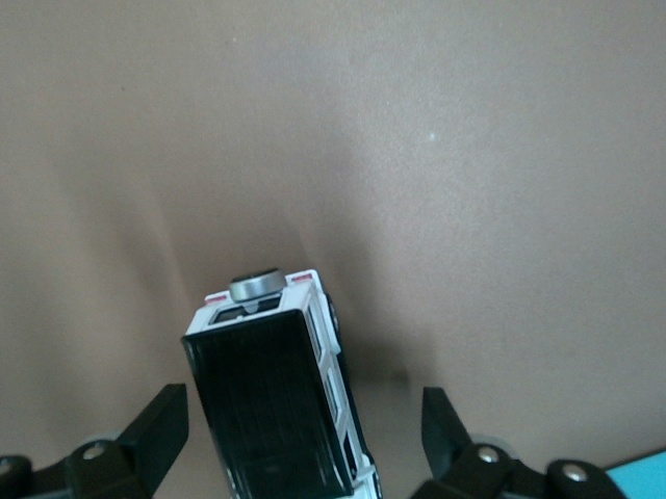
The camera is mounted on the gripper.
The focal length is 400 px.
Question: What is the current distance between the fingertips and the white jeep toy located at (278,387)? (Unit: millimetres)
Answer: 41 millimetres

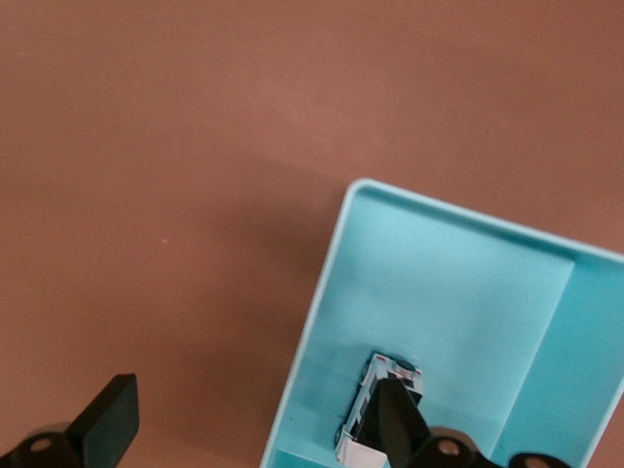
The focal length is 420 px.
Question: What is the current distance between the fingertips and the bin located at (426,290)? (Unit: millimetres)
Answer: 287 millimetres

